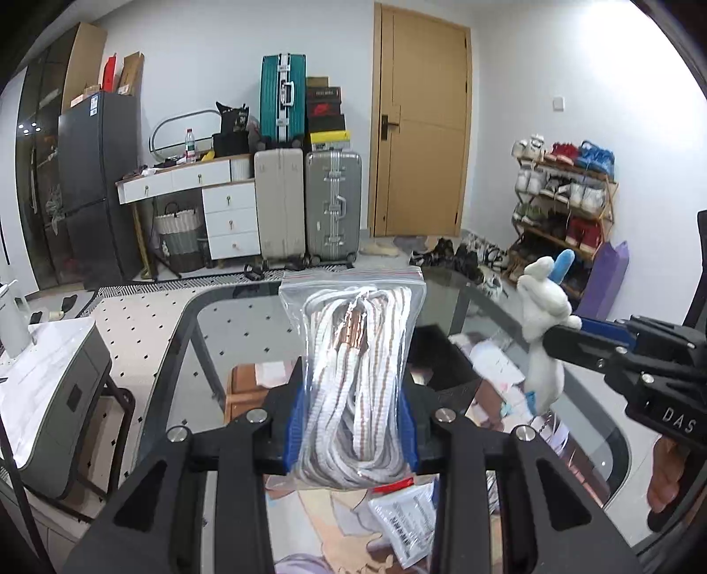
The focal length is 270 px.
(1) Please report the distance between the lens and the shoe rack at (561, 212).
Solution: Roughly 1.22 meters from the viewpoint.
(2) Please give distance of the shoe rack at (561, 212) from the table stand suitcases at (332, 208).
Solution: I get 1.45 meters.
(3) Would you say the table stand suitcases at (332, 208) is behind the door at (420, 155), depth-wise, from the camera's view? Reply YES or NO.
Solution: NO.
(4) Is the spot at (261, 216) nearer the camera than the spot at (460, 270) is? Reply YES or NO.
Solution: NO.
